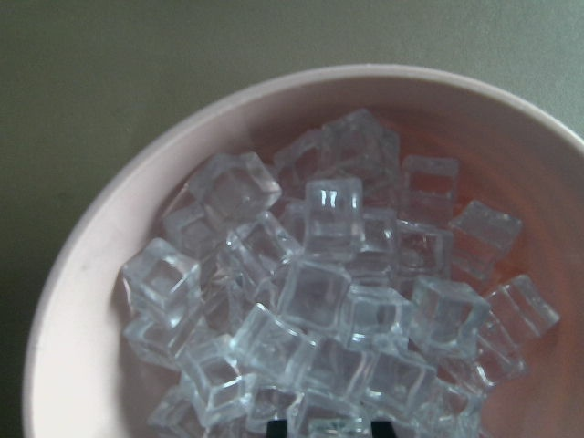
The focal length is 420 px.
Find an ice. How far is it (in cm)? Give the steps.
Location: (451, 312)
Endpoints: (443, 355), (454, 282)
Span in the image = sqrt((454 - 443)^2 + (355 - 282)^2) = 74 px
Physical span: about 2.8 cm
Distance = focal length * physical span / span in the image = 420 * 2.8 / 74 = 15.9 cm
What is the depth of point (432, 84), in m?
0.122
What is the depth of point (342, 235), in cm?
16.1
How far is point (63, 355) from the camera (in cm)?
12.9
